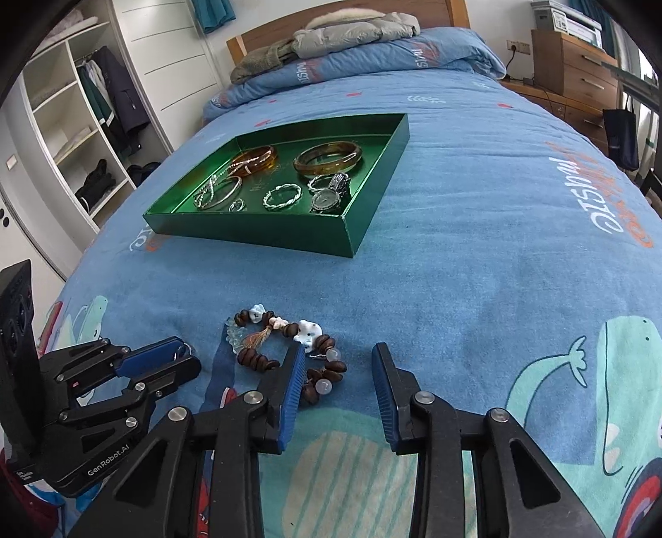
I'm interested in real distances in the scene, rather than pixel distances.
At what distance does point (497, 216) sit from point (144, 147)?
6.140ft

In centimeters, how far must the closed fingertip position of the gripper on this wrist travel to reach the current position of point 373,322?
2.5

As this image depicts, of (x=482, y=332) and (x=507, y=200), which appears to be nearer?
(x=482, y=332)

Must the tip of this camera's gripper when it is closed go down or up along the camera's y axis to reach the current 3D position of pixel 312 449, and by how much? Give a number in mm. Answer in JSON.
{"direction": "down", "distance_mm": 44}

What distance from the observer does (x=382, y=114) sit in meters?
0.267

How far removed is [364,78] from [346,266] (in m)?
0.966

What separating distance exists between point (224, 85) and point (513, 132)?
2.082m

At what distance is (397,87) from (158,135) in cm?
140.7

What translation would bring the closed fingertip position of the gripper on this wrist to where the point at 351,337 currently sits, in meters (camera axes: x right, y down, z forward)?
(0.006, -0.007, 0.006)

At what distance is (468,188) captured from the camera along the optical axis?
0.189 meters

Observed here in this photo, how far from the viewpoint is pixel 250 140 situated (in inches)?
14.53

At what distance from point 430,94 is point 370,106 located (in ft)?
0.589

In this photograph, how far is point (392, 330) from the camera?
132 mm

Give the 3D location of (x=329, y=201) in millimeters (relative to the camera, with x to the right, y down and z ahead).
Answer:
(-6, -65, 196)

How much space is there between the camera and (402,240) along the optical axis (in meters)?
0.168

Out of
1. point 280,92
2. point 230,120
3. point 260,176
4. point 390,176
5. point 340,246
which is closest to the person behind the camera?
point 340,246

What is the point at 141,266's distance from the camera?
249mm

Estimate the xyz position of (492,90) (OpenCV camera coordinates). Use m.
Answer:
(0.454, -0.561, 0.479)

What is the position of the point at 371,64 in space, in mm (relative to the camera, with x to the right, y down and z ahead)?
(152, -960, 810)

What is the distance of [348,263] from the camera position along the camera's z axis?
6.55 inches

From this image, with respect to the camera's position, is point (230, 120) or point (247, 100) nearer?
point (230, 120)

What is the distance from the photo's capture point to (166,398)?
13.4 cm

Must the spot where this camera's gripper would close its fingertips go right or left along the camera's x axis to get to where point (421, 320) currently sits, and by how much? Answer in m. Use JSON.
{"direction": "right", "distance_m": 0.044}

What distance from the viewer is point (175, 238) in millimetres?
255

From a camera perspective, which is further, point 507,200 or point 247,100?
point 247,100

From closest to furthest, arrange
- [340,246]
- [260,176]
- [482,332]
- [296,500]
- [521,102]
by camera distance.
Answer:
[296,500], [482,332], [340,246], [260,176], [521,102]

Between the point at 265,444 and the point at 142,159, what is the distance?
1912 mm
